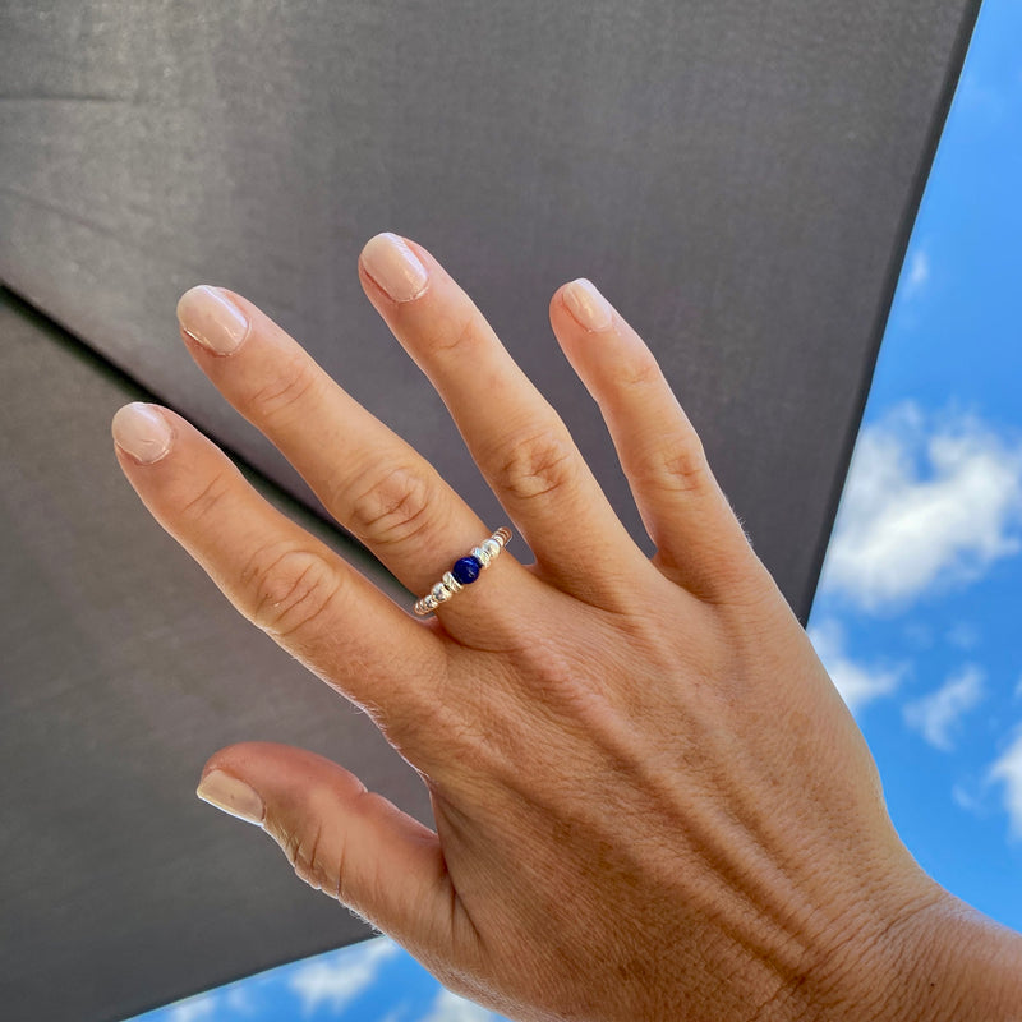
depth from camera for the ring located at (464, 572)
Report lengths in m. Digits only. 0.229
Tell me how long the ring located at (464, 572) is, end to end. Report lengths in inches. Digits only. 0.8
